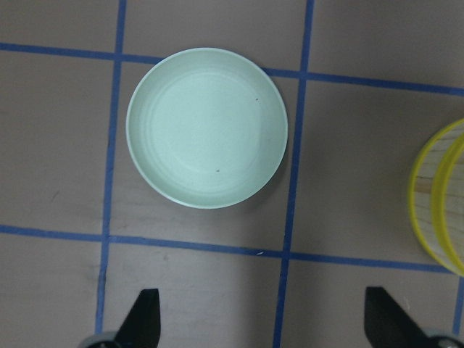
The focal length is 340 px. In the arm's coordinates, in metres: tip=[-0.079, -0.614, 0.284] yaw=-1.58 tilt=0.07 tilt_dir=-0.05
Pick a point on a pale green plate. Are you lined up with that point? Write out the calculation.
Pale green plate: pixel (206, 127)
Where the gripper would land: (243, 210)
Error right in the picture: about -0.046 m
Error up in the picture: about 0.111 m
Picture right, in the arm's axes = (cos(yaw), sin(yaw)) = (cos(-1.58), sin(-1.58)) = (-0.009, -1.000)
Picture up, in the arm's axes = (-sin(yaw), cos(yaw)) = (1.000, -0.009)
Move = error right * picture right + error up * picture up = -0.046 * (-0.009, -1.000) + 0.111 * (1.000, -0.009) = (0.111, 0.045) m
New position = tip + move = (-0.079, -0.614) + (0.111, 0.045) = (0.032, -0.569) m
Distance to move = sqrt(0.111^2 + 0.045^2) = 0.120 m
Lined up (within 0.02 m)? 0.120 >= 0.02, so no
